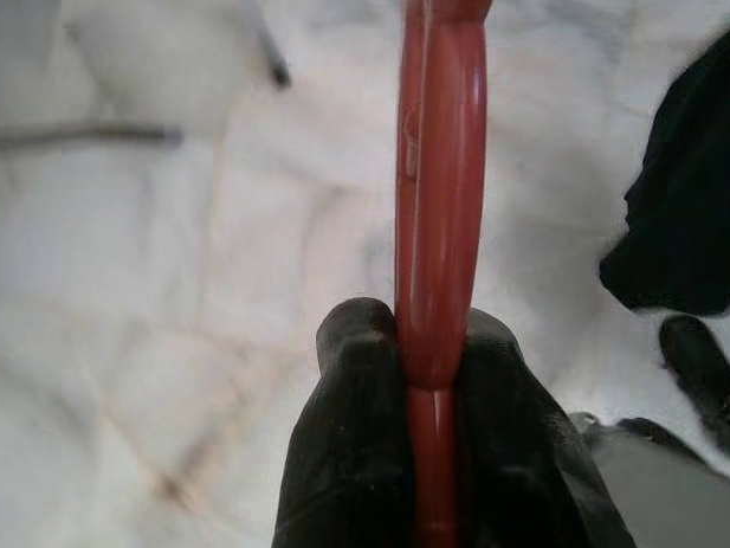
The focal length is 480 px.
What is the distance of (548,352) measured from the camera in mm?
632

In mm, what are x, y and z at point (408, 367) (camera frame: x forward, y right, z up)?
(69, 6, -13)

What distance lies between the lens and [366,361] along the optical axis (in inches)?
2.69

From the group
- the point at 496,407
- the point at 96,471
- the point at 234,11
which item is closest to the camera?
the point at 496,407

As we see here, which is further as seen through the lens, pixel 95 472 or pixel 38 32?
pixel 38 32

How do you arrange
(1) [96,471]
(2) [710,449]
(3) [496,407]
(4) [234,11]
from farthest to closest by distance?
(4) [234,11]
(1) [96,471]
(2) [710,449]
(3) [496,407]

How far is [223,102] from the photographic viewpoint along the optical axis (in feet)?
2.482

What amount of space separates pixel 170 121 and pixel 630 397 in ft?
2.539

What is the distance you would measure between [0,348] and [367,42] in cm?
74.5

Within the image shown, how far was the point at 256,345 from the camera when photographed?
680 mm

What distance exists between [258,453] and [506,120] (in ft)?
1.942

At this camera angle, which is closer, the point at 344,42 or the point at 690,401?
the point at 690,401

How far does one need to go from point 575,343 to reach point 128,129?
2.434ft

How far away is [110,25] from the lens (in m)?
0.789

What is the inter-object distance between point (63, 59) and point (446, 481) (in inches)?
37.73

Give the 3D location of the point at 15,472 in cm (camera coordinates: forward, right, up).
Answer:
(71.3, -51.4, -29.3)

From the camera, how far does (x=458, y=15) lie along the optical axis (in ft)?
0.198

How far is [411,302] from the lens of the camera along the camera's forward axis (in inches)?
2.67

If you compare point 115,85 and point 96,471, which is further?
point 115,85

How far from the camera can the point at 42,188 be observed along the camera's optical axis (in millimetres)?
777

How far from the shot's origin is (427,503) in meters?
0.065

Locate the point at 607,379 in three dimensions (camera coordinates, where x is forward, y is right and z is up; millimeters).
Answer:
(617, 315, -137)

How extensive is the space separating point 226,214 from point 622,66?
0.624 m
